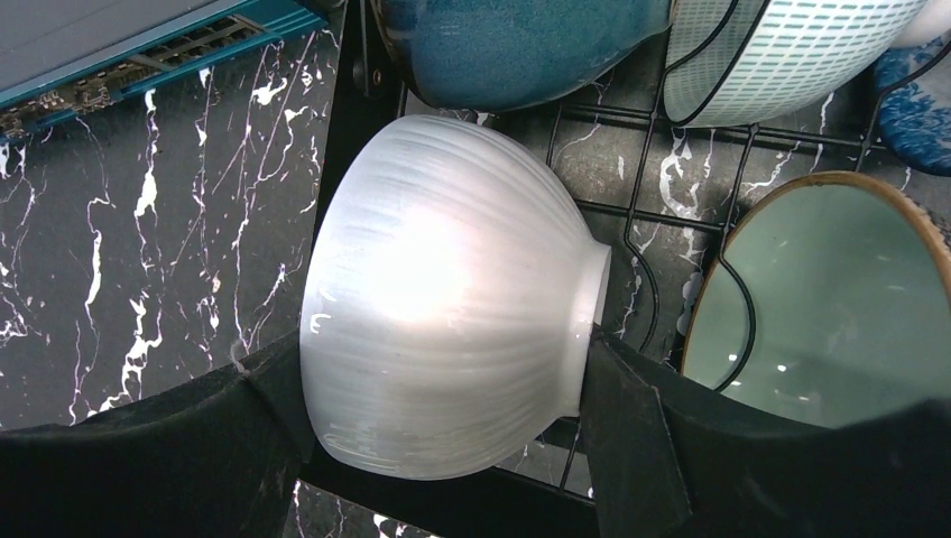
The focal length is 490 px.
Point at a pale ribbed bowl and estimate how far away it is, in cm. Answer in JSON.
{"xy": [456, 279], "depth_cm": 11.1}
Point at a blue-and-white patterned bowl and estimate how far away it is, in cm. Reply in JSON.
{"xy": [916, 107], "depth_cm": 15.9}
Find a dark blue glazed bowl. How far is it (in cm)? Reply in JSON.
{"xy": [490, 55], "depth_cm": 12.5}
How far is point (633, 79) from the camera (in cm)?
20.5
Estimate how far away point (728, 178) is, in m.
0.200
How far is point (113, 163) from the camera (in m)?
0.287
